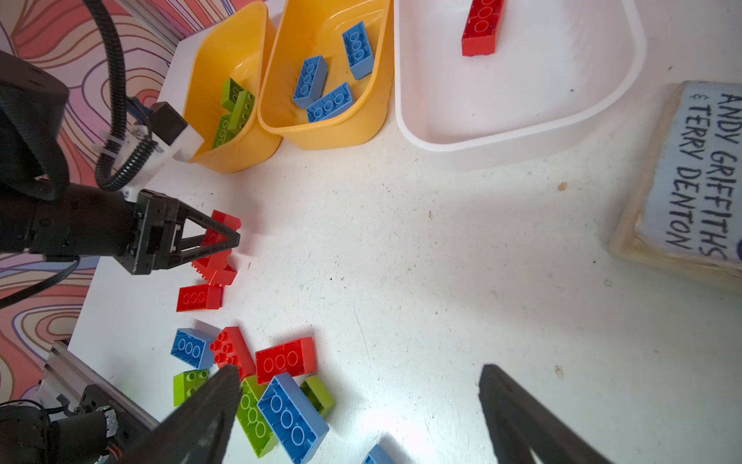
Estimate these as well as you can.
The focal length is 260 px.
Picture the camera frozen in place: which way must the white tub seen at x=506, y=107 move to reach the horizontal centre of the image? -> Left
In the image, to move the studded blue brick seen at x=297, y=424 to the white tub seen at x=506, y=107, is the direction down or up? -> Up
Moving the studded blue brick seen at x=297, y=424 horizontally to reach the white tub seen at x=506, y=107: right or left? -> Right
